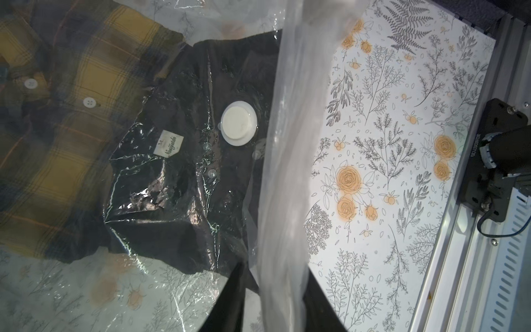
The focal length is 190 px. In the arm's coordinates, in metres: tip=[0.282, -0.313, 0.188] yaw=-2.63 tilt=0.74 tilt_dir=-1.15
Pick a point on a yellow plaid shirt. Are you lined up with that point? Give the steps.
Yellow plaid shirt: at (89, 49)
Spot straight below the gripper: (259, 239)
Gap right in the image ~ -0.210 m
Gap up in the image ~ 0.213 m
Image right, in the arm's axes = (cos(yaw), sin(yaw)) = (cos(-2.63), sin(-2.63)) = (-0.872, -0.490)
Image up, in the arm's axes = (-sin(yaw), cos(yaw)) = (0.490, -0.872)
Move = gap right * image right + gap up * image up = -0.210 * (-0.872, -0.490) + 0.213 * (0.490, -0.872) = (0.287, -0.083) m
Target = tip + move = (0.282, -0.313) + (0.287, -0.083) = (0.569, -0.396) m
Distance to move = sqrt(0.287**2 + (-0.083)**2) = 0.299 m
Lined up (within 0.02 m)? 0.299 >= 0.02, so no
